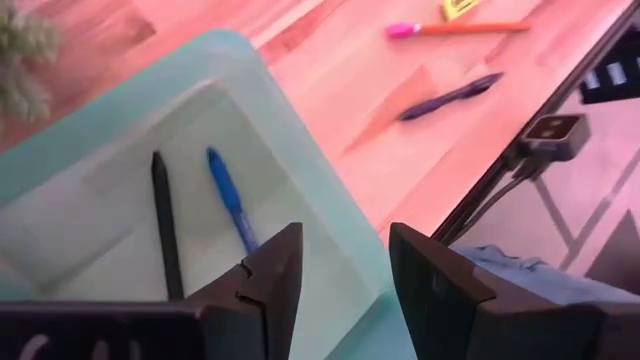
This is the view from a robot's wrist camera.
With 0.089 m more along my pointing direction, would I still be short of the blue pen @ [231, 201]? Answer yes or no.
yes

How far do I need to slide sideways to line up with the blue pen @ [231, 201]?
left by 0.077 m

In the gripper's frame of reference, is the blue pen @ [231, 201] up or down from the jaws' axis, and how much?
down by 0.038 m

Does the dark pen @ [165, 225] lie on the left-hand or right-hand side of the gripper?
left

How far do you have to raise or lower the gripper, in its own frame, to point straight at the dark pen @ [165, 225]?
down by 0.048 m

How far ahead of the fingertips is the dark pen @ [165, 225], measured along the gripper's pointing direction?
0.101 m

